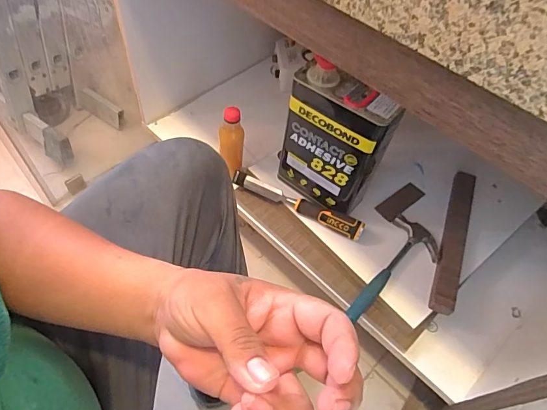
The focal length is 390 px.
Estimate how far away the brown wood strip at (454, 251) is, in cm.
73.6
